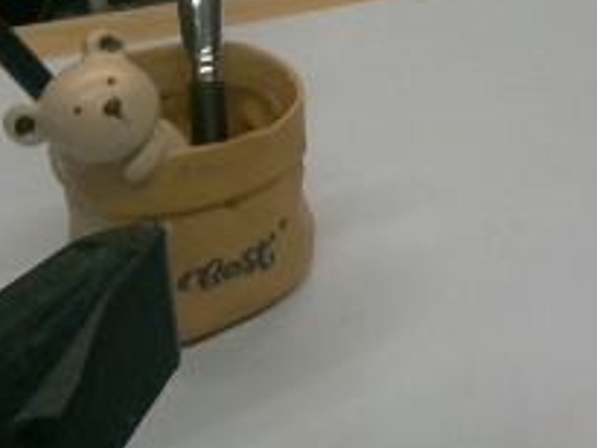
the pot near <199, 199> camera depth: 19.0 cm
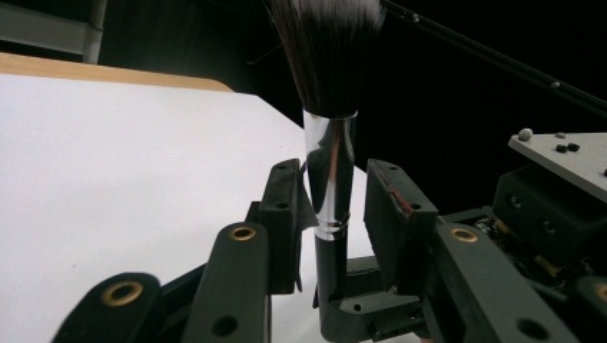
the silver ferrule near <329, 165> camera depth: 8.9 cm
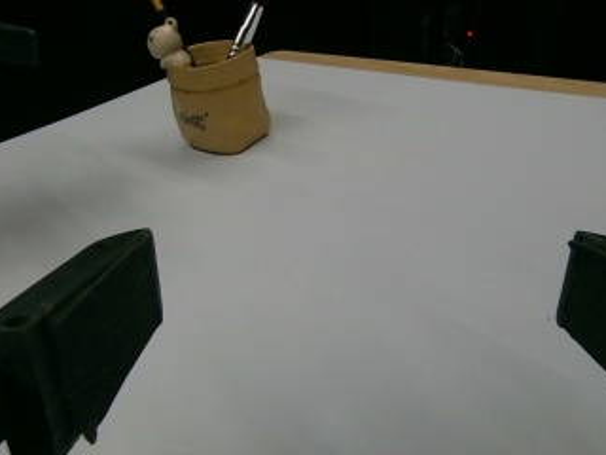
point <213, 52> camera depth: 36.5 cm
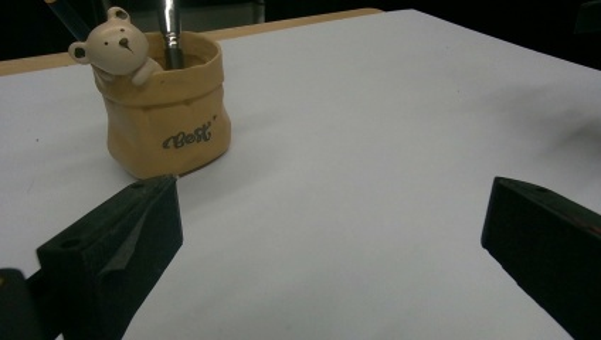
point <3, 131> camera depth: 24.2 cm
